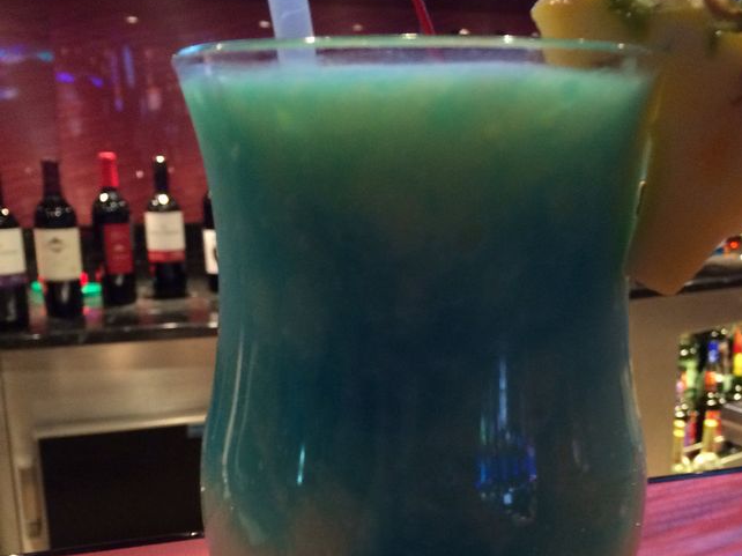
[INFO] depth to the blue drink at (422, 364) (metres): 0.271
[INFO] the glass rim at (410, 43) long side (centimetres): 8.3
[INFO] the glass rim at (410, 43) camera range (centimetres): 25.8
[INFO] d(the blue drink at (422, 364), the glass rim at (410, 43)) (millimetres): 56
